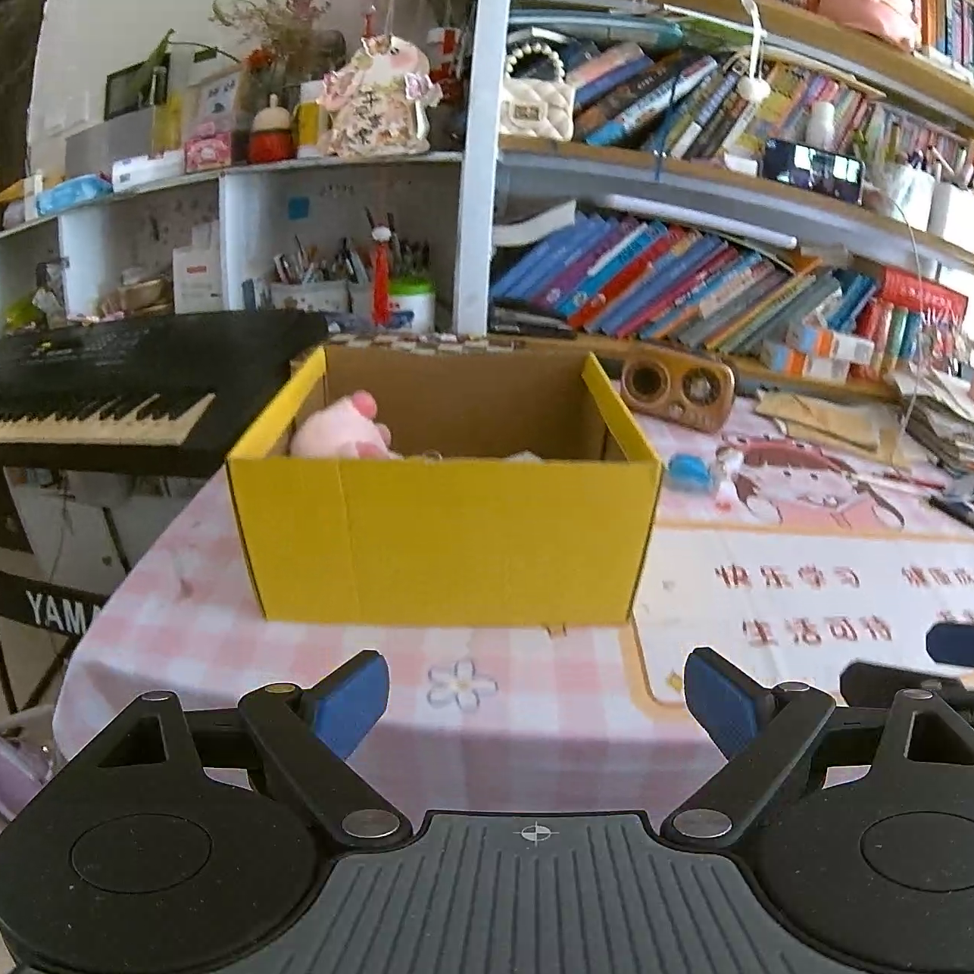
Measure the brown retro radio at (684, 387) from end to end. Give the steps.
Physical size ~ 13.7 cm
Endpoints: (622, 369), (732, 402)
Apparent size = sqrt((732 - 622)**2 + (402 - 369)**2) = 115 px
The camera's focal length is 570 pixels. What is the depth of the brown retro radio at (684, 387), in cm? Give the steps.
Distance = focal length * physical size / apparent size = 570 * 13.7 / 115 = 67.9 cm
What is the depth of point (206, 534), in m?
0.40
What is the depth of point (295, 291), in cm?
83.2
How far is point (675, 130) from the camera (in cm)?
66.6
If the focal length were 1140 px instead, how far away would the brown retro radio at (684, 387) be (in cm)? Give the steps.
Distance = focal length * physical size / apparent size = 1140 * 13.7 / 115 = 135.8 cm
